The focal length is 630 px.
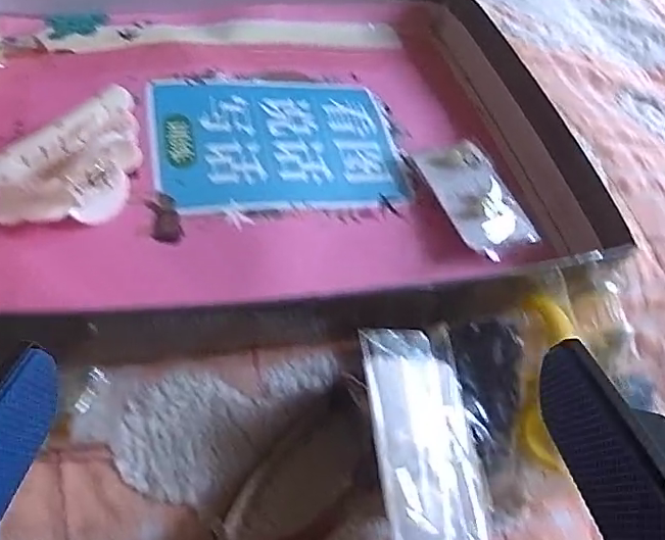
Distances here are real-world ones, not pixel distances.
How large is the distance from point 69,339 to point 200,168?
111 mm

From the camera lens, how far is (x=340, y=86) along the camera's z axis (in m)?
0.34

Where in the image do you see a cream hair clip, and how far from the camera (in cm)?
(66, 170), 22.9 cm

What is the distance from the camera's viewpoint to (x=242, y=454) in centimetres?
22.0

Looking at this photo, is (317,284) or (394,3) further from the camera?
(394,3)

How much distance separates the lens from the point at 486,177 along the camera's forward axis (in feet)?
1.00

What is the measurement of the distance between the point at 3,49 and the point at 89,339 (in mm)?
195

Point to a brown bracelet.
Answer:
(286,502)

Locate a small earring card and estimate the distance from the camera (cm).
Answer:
[475,196], 29.5 cm

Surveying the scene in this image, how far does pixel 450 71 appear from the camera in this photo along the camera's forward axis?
37.8 centimetres

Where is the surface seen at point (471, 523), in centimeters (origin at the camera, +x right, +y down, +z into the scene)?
(4.6, 8.4, 19.3)

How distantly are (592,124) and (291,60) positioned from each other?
19.6 cm

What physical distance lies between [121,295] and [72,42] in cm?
16.5

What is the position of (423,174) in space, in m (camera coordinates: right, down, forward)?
(0.045, -0.046, 0.304)

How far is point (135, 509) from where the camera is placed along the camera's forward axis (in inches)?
7.70

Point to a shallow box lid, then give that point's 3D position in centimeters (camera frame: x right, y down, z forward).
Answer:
[511, 84], at (10.5, -10.5, 34.3)

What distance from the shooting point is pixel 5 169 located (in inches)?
8.66

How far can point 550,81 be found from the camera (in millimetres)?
398

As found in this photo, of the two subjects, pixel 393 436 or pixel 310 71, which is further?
pixel 310 71

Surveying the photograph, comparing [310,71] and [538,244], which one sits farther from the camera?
[310,71]

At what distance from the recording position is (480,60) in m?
0.36

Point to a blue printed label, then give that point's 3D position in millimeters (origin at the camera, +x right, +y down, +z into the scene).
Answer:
(271,150), at (-29, -56, 292)
